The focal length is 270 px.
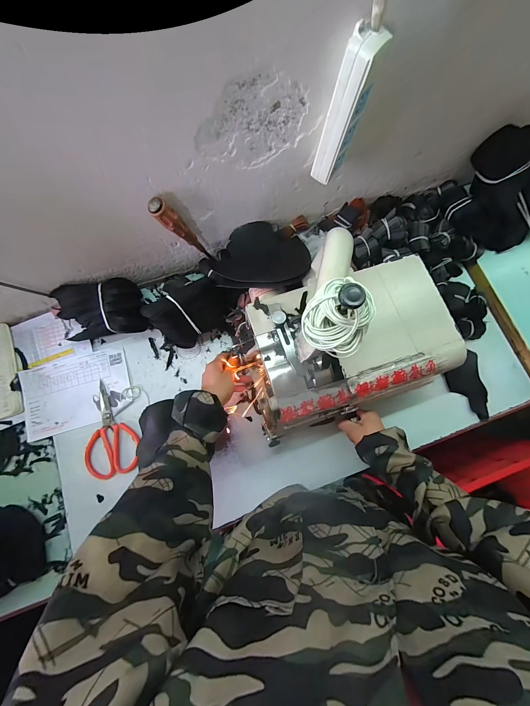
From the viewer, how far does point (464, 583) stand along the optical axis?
0.734ft

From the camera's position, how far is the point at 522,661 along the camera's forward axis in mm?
168

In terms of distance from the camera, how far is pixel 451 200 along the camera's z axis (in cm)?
62.3

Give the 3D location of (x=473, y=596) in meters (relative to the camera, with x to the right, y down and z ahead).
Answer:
(0.164, 0.192, 0.212)

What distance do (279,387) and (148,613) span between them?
291 millimetres

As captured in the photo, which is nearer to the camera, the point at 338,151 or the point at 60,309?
the point at 338,151

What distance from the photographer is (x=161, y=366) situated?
0.578m

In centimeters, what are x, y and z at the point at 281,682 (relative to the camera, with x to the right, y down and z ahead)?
(1.1, 21.4, 17.4)

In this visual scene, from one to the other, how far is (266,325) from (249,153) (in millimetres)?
264

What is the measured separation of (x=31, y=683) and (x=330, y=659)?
7.71 inches

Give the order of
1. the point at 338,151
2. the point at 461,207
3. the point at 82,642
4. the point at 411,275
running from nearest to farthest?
the point at 82,642 → the point at 338,151 → the point at 411,275 → the point at 461,207

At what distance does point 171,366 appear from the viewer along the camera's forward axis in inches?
22.74

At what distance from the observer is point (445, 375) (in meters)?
0.587

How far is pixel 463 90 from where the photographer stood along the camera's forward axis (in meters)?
0.500

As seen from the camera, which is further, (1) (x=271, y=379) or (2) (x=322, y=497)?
(1) (x=271, y=379)

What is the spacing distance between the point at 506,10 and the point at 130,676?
0.906 m

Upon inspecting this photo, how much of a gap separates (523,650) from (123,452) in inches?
22.48

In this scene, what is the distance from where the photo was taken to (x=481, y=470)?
0.863 metres

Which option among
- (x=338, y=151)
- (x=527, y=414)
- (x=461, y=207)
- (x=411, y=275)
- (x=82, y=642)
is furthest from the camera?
(x=527, y=414)

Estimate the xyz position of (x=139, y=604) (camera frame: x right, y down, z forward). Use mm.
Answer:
(-106, 212, 227)

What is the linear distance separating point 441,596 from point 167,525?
277mm

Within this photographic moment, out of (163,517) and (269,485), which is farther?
(269,485)

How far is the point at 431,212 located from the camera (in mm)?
617
